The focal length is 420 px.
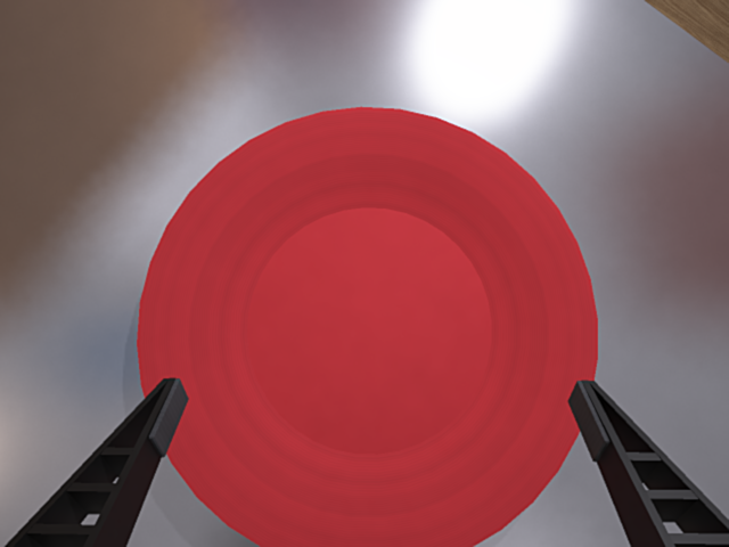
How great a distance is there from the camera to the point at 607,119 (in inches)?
10.25

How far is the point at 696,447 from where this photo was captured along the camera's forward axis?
0.247 m

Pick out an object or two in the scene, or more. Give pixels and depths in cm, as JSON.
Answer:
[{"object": "plate", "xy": [369, 334], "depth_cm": 24.0}]

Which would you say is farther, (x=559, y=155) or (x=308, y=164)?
(x=559, y=155)

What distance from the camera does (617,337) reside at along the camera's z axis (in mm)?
250

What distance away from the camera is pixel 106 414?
0.235 meters

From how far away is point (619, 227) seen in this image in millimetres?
256

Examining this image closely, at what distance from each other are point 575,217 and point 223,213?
0.206 meters

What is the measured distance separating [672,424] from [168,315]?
0.294 meters

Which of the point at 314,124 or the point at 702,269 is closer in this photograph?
the point at 314,124

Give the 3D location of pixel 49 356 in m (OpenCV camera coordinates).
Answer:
(-0.176, 0.046, 0.236)

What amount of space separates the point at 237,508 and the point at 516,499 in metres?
0.144

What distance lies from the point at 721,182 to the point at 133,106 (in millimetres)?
360

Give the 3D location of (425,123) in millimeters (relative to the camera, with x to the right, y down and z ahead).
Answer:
(34, -83, 232)

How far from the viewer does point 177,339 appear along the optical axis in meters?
0.223

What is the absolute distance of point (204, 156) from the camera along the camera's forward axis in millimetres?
248

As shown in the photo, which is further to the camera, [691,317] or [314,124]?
[691,317]

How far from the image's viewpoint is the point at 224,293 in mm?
234
